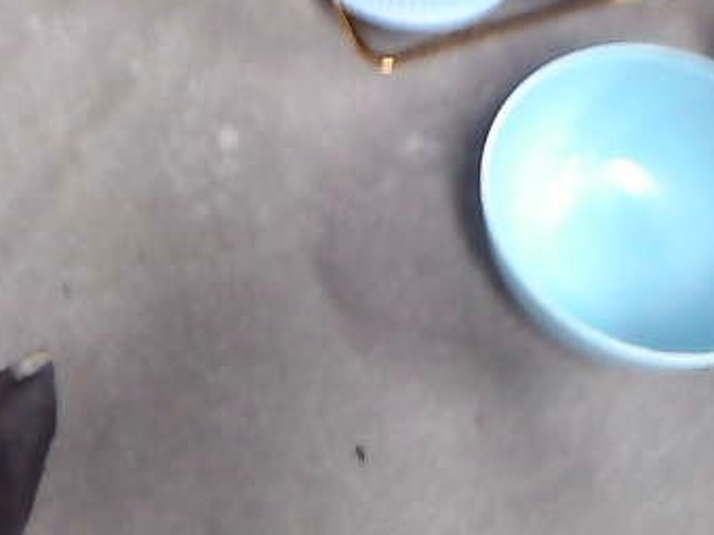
> How far forward is the bowl near (658, 201), measured from the fingertips along where the gripper points, in millimetres? Number only.
241
> Which way should I jog the tool to line it up with the bowl near (658, 201), left or right?
right
